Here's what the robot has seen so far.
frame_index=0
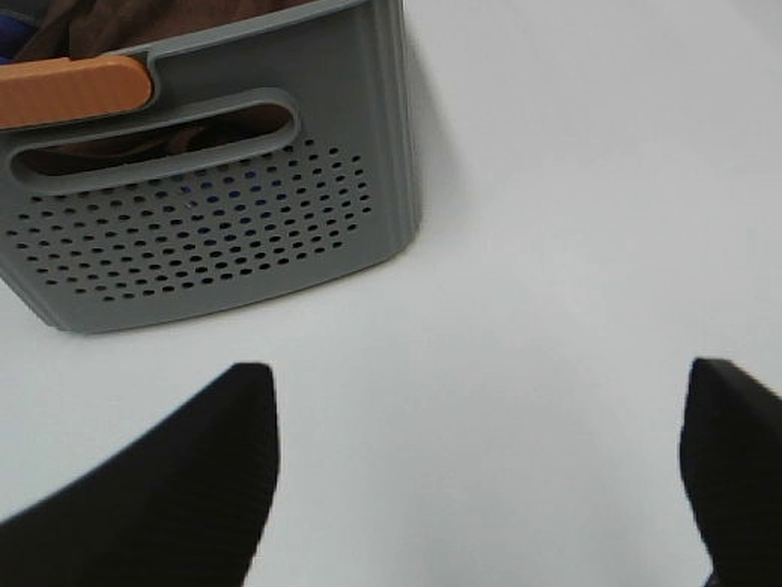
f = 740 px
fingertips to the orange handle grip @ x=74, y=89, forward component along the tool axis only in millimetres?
Roughly 193 millimetres
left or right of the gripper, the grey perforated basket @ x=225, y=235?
Left
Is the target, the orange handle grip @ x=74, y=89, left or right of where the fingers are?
Left
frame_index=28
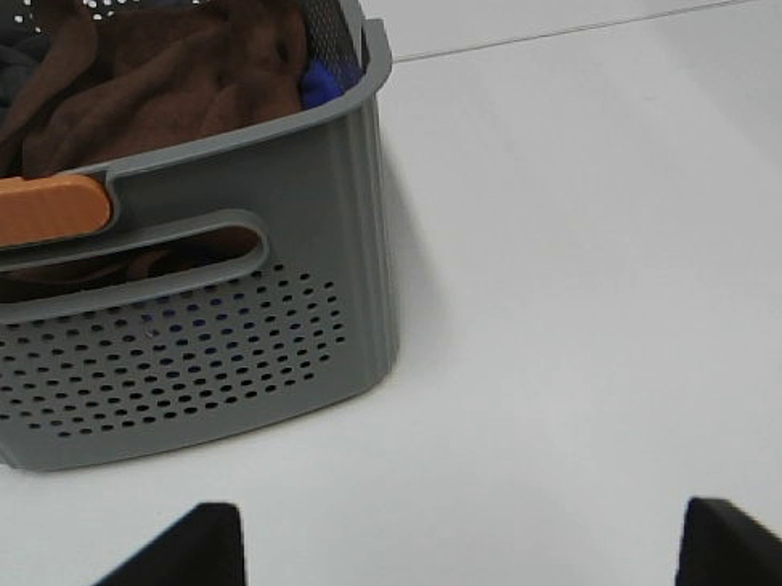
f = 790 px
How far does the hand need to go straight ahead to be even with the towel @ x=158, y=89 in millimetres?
Roughly 409 millimetres
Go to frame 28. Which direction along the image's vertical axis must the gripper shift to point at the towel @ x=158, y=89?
Up
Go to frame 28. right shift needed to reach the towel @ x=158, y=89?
No
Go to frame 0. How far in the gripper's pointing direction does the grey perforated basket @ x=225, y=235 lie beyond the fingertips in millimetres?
Roughly 259 millimetres
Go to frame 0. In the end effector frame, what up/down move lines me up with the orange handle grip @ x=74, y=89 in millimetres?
16 millimetres up
